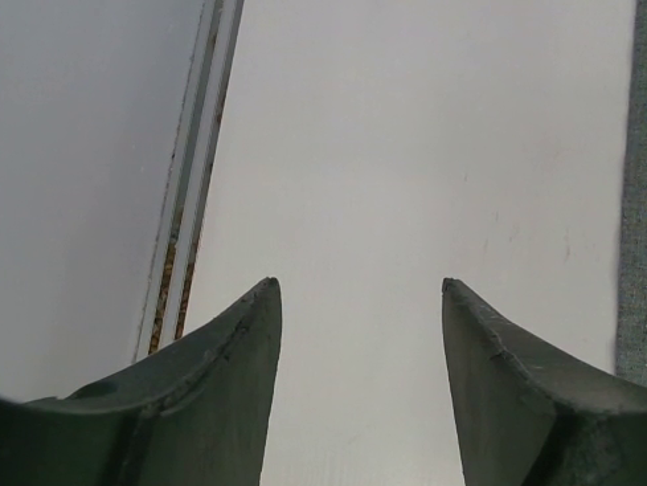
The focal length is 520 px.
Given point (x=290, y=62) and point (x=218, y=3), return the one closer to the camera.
point (x=290, y=62)

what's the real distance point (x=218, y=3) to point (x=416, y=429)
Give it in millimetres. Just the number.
370

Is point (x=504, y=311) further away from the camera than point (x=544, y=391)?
yep

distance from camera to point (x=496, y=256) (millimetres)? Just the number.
317

